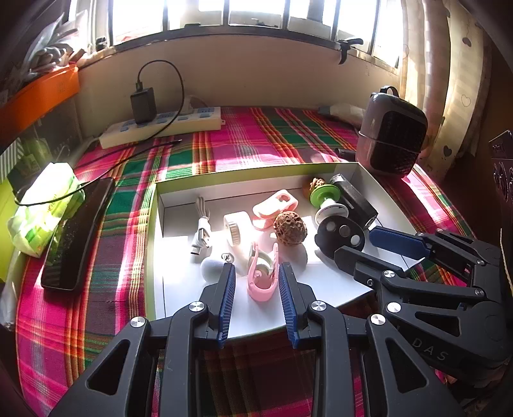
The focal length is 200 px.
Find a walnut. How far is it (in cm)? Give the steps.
Pixel: (289, 226)
Endpoints: (284, 211), (295, 244)
Size in the image = √((295 - 284)² + (244 - 211)²) = 35 px
Actual size ≈ 2.9 cm
Distance from the camera = focal length × actual size / size in the image = 200 × 2.9 / 35 = 16.6 cm
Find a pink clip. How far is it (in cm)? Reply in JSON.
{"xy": [260, 287], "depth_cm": 13.9}
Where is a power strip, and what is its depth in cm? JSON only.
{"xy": [204, 119], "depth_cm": 31.3}
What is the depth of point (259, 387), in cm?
9.8
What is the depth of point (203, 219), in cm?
16.9
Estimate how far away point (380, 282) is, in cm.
9.1
